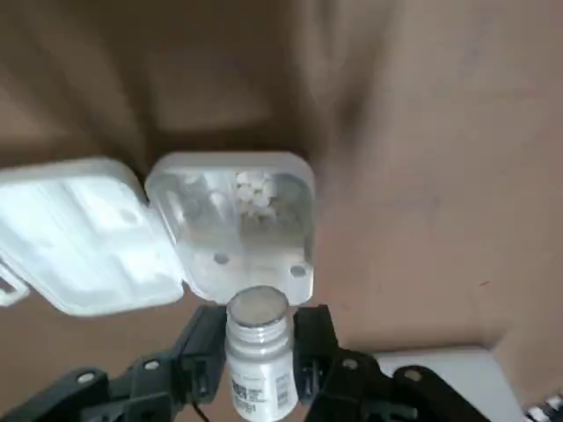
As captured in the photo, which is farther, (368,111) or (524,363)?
(524,363)

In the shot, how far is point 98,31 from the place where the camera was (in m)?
0.114

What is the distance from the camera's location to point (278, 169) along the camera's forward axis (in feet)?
0.445

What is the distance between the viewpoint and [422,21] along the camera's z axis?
116mm

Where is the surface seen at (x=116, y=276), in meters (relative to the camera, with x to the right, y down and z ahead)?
(-0.099, 0.037, 0.199)

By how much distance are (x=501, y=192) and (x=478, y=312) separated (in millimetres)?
149

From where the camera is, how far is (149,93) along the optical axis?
131mm

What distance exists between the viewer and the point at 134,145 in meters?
0.149

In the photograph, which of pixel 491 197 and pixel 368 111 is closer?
pixel 368 111

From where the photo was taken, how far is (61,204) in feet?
0.499

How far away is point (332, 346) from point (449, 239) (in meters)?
0.132

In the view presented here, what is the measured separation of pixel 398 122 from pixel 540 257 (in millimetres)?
163

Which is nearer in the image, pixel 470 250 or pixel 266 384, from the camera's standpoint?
pixel 266 384

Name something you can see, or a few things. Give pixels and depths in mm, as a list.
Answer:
- medicine bottle (257, 360): 118 mm
- medicine box (230, 227): 171 mm

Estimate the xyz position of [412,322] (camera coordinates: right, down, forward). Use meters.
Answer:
(0.111, 0.093, 0.293)

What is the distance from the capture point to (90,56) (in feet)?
0.395

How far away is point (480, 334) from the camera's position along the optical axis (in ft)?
1.047

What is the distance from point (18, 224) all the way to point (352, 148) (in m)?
0.159
